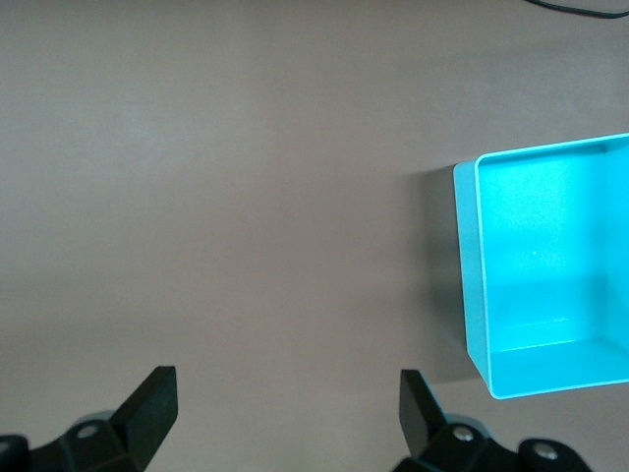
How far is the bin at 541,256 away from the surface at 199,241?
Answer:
51.5 centimeters
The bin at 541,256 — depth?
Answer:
57.2 centimeters
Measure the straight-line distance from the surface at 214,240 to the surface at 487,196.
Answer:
40.7 centimeters
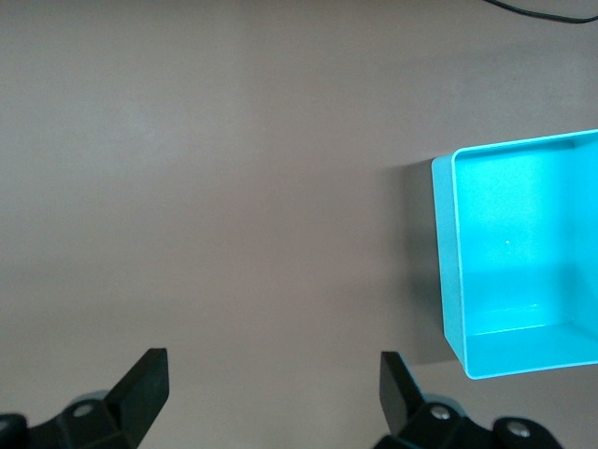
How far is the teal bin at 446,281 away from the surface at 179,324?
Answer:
43.4 centimeters
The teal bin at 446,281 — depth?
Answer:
55.8 centimeters
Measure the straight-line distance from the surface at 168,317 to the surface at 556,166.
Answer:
66.4 centimeters
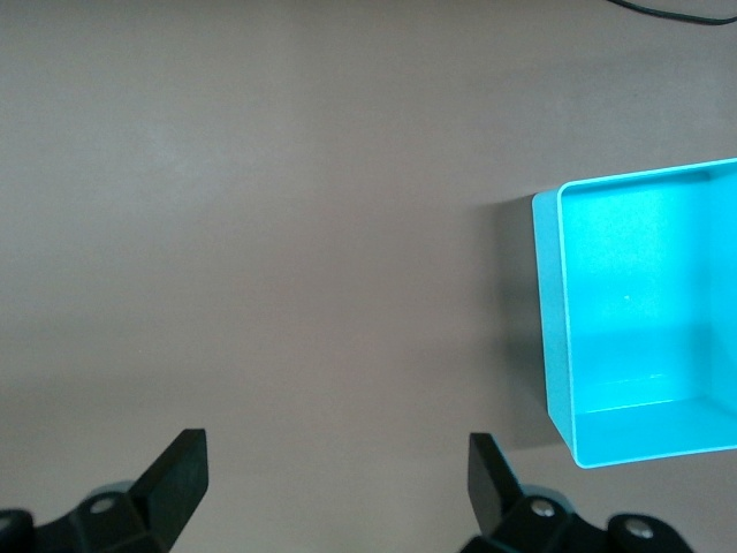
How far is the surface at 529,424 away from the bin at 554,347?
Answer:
13.5 centimeters
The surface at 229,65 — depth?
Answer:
52.2 centimeters
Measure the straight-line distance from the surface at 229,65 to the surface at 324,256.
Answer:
25.2 centimeters
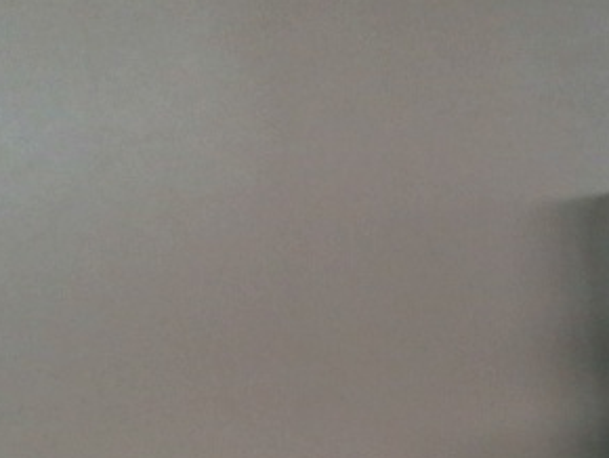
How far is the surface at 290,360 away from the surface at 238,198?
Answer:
11.5 centimeters
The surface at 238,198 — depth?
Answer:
55.4 centimeters
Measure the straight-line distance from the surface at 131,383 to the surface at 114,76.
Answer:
20.6 centimeters
